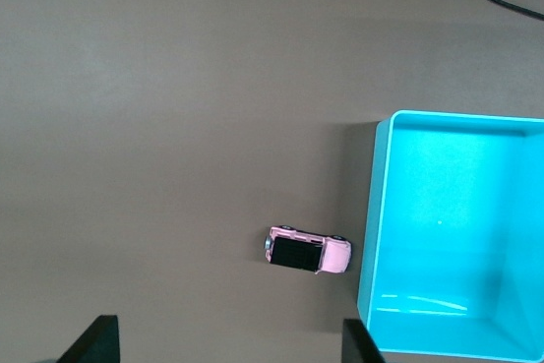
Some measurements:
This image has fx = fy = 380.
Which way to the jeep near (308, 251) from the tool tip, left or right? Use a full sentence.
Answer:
Horizontally, the jeep near (308, 251) is offset from the gripper to the right.
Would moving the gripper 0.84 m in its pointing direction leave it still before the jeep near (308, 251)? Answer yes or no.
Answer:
no
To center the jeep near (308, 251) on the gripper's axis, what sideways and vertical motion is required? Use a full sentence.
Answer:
The alignment correction needed for the jeep near (308, 251) in the gripper's own frame is 0.087 m to the right and 0.082 m down.
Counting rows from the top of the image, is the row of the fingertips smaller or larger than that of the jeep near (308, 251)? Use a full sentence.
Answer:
The row number is larger for the fingertips.
